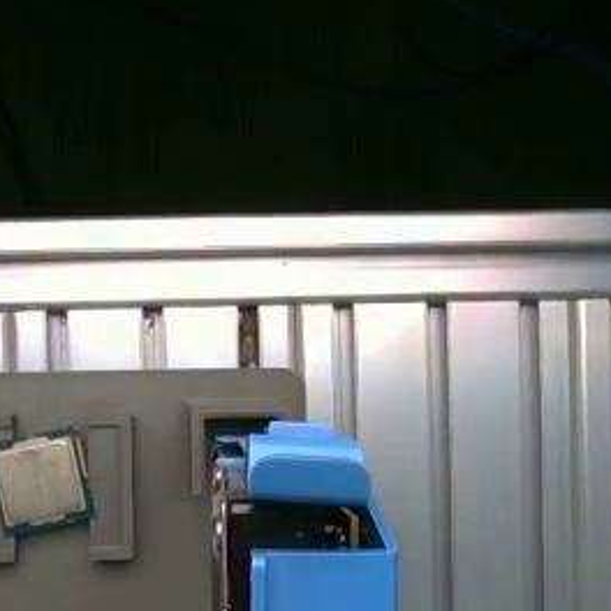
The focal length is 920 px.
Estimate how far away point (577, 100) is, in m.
1.230
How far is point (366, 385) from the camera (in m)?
0.388
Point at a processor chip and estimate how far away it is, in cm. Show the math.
Location: (38, 470)
Edge pixels: (32, 439), (49, 525)
Span in pixels = sqrt((49 - 32)^2 + (525 - 439)^2) = 88 px
True span ≈ 3.5 cm
Depth = focal length * true span / span in pixels = 920 * 3.5 / 88 = 36.6 cm
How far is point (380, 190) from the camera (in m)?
1.221
